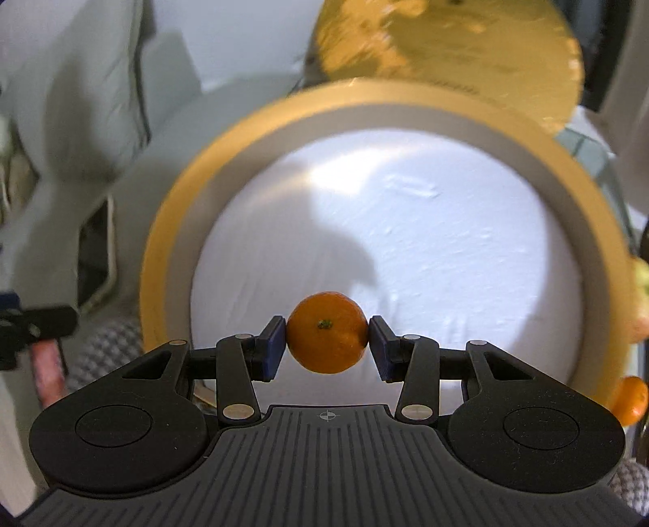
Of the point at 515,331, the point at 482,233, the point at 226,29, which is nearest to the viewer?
the point at 515,331

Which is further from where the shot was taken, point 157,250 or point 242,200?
point 242,200

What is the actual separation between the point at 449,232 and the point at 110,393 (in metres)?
0.240

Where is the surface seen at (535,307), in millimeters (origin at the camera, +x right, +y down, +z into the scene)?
(154, 37, 191)

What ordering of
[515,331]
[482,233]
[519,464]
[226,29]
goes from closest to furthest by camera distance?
[519,464] → [515,331] → [482,233] → [226,29]

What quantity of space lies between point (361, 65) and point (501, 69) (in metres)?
0.161

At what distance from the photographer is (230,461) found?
4.3 cm

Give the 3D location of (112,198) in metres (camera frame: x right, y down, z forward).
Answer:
(-0.316, -0.086, 0.346)

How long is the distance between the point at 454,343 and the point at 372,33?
33.5cm

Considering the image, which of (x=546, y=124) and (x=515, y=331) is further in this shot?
(x=546, y=124)

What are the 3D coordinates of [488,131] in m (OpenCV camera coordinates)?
(0.156, -0.127, 0.256)

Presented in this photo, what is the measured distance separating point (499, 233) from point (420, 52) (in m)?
0.218

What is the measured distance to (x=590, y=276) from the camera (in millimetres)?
186

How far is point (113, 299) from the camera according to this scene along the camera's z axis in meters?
0.264

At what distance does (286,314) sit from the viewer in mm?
219

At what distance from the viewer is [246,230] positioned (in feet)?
0.874

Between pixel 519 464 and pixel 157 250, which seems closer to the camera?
pixel 519 464

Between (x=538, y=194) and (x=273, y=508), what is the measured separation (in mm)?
313

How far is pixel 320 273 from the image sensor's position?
233mm

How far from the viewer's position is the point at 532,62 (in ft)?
0.765

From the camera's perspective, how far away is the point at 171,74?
0.476 m

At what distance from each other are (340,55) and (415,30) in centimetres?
9.5

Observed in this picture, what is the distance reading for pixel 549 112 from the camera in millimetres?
251
